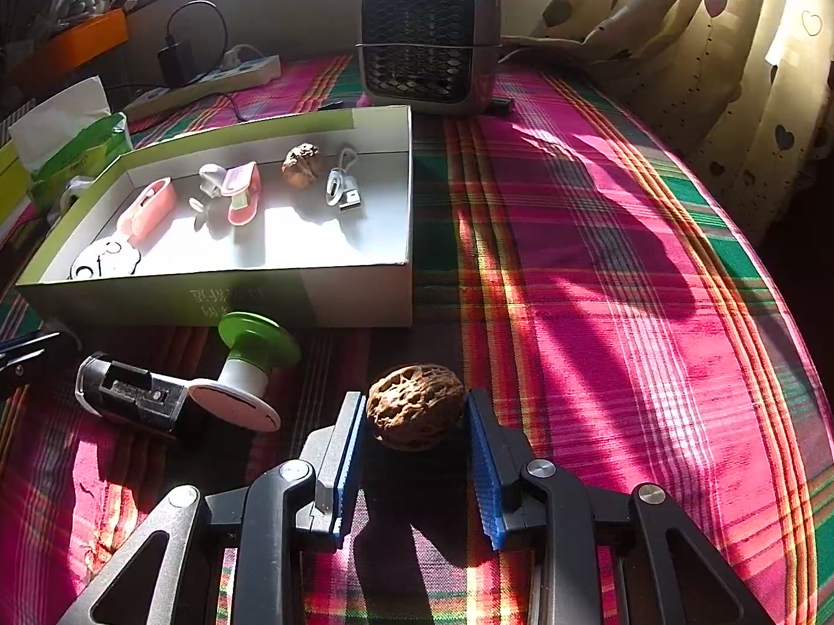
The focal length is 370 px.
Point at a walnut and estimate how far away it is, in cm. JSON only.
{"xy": [413, 405], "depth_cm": 10.3}
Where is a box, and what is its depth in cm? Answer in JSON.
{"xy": [352, 274], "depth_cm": 12.4}
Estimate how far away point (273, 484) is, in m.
0.071
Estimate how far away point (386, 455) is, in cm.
11.7
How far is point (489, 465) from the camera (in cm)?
8.1
